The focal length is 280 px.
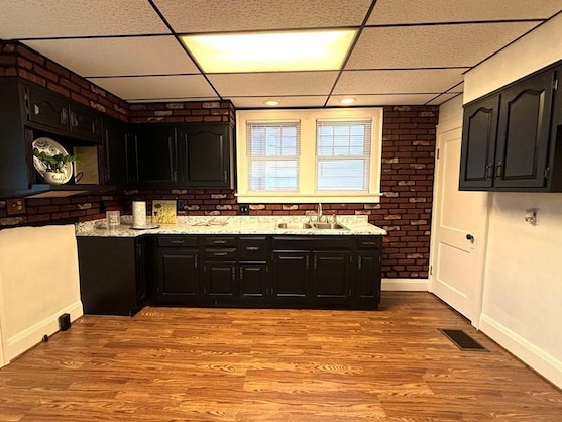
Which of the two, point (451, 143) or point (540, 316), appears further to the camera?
point (451, 143)

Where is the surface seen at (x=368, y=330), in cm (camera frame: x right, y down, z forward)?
(83, 114, 271)

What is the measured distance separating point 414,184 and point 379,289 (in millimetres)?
1458

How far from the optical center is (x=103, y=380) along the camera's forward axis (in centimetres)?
195

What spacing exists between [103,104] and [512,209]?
3.94 meters

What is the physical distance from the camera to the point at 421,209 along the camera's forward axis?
3.69m

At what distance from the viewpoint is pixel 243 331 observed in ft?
8.72

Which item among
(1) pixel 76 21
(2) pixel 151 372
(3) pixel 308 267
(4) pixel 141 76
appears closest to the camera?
(1) pixel 76 21

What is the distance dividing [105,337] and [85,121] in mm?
1994

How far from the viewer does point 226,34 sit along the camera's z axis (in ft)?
6.16

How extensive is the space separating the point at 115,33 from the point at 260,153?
2.09 meters

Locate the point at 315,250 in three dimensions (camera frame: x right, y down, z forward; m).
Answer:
(0.37, 0.44, 3.09)

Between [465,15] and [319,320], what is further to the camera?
[319,320]

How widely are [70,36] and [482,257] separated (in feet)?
12.3

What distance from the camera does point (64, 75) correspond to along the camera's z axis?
92.7 inches

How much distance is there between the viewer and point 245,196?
3668 mm

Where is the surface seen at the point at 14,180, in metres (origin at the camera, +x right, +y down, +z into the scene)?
(-1.93, -0.22, 1.98)

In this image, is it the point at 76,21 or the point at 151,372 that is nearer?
the point at 76,21

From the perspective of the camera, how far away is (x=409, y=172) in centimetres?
365

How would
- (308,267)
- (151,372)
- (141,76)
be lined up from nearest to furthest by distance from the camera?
(151,372), (141,76), (308,267)

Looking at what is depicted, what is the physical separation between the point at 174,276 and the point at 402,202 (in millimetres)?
2937

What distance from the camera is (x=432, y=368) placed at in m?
2.15

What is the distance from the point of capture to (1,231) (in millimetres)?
2070
